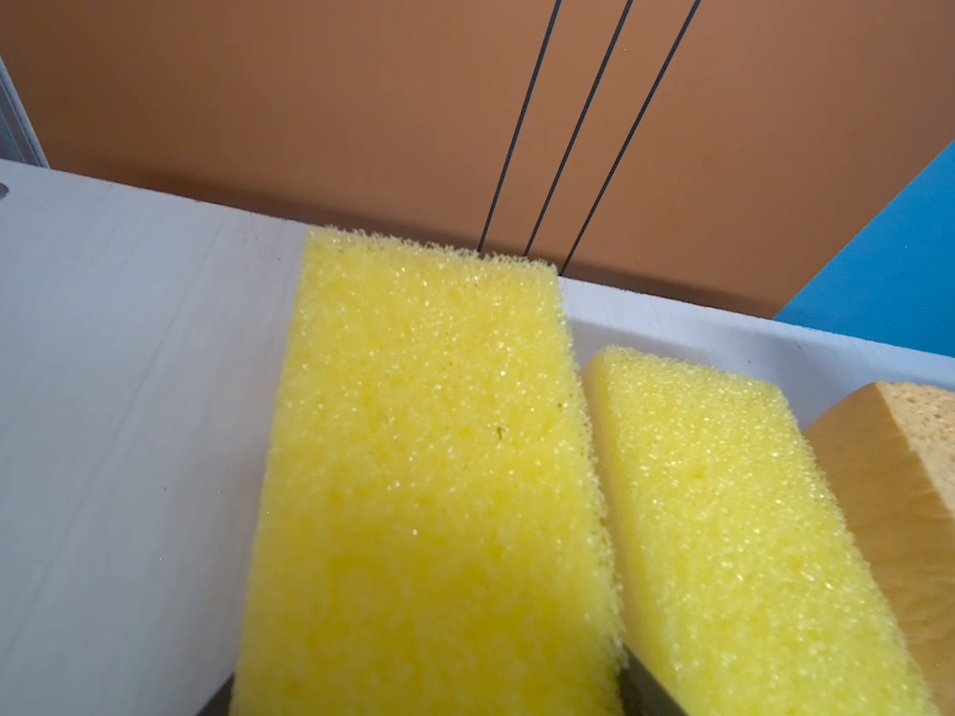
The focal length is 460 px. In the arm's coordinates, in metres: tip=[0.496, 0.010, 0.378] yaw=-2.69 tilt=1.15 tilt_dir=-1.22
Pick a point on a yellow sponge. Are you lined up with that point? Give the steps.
Yellow sponge: at (425, 494)
Where the gripper would land if lowered straight down: (437, 664)
Offset right in the picture: about -0.007 m
Offset up in the picture: about 0.022 m
Picture right, in the arm's axes = (cos(yaw), sin(yaw)) = (cos(-2.69), sin(-2.69)) = (-0.900, -0.436)
Picture up, in the arm's axes = (-sin(yaw), cos(yaw)) = (0.436, -0.900)
Move = offset right * picture right + offset up * picture up = -0.007 * (-0.900, -0.436) + 0.022 * (0.436, -0.900) = (0.016, -0.017) m
Goal = tip + move = (0.496, 0.010) + (0.016, -0.017) = (0.512, -0.007) m
Length of the move = sqrt(0.016^2 + (-0.017)^2) = 0.023 m
Lined up (within 0.02 m)? 0.023 >= 0.02, so no
